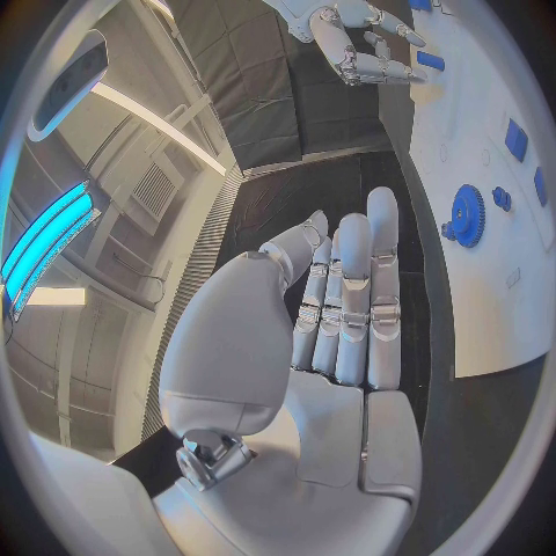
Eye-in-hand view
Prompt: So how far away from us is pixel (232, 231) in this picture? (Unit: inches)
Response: About 44.5 in.

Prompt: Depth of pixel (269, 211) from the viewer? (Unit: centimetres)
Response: About 100.4 cm.

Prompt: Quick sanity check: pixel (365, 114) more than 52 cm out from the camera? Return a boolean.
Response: True

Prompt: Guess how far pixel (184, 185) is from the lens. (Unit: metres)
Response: About 1.622 m.

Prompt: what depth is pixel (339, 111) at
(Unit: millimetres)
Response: About 734 mm.

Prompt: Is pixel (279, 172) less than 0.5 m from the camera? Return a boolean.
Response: False

